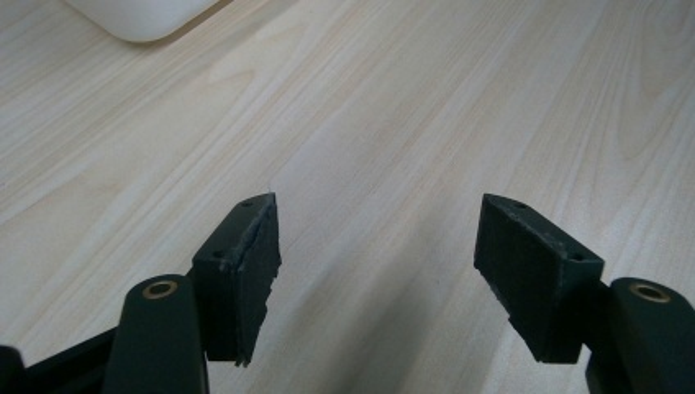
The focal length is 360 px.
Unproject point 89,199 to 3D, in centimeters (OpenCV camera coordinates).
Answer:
(-10.6, 0.1, 14.5)

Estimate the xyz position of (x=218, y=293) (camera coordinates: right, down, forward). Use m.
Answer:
(-0.024, 0.018, 0.066)

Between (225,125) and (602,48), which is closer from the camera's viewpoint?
(225,125)

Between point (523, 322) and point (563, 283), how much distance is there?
0.016 m

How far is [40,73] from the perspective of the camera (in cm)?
17.6

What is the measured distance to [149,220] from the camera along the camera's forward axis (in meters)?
0.141

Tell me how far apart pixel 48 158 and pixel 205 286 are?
14.0 cm

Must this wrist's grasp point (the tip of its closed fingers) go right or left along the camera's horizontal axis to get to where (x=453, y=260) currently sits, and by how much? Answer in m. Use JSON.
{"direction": "right", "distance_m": 0.030}

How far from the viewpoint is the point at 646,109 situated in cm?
16.6

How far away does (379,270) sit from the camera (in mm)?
132

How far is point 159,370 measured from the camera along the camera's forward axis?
48mm

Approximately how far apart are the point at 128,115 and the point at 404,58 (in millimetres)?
135

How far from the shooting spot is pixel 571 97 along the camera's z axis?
6.65 inches

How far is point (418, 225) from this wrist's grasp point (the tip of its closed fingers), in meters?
0.032

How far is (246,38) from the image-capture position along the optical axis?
187 mm

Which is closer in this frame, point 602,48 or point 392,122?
point 392,122

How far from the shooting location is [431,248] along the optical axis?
0.136 meters

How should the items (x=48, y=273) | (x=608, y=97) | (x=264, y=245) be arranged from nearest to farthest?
(x=264, y=245)
(x=48, y=273)
(x=608, y=97)

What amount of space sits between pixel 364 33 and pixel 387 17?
0.060 ft

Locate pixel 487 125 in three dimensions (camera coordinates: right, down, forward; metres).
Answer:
(0.064, -0.033, 0.161)

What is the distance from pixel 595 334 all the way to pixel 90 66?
0.748 ft

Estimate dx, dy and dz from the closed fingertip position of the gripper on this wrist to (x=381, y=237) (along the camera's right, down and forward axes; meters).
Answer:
(0.003, 0.008, 0.024)

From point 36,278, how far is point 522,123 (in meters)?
0.207

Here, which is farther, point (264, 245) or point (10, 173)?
point (10, 173)

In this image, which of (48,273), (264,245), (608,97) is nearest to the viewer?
(264,245)

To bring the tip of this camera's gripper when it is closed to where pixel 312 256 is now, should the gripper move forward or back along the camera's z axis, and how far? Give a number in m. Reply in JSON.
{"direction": "forward", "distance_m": 0.021}

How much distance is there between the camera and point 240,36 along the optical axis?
0.188 m
